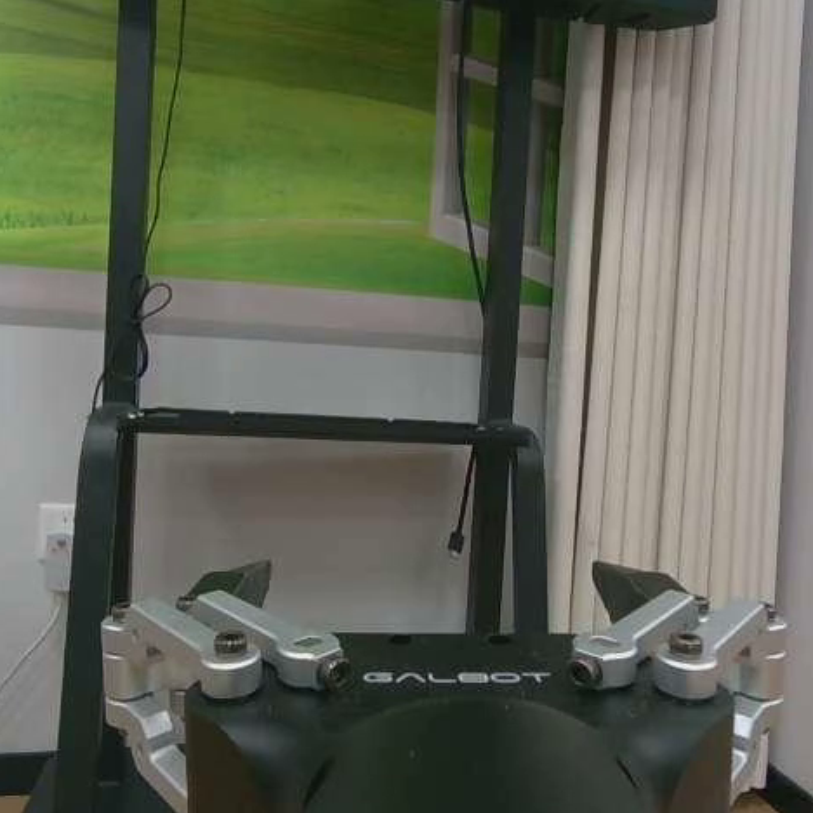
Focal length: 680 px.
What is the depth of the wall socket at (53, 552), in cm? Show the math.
Real span ≈ 12.3 cm
Edges: (51, 591), (57, 504)
Span in pixels = √((57 − 51)² + (591 − 504)²) = 87 px
Depth = focal length × real span / span in pixels = 680 × 12.3 / 87 = 96.1 cm
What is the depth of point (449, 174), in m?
1.062
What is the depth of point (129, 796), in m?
0.860
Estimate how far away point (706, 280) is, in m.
1.000
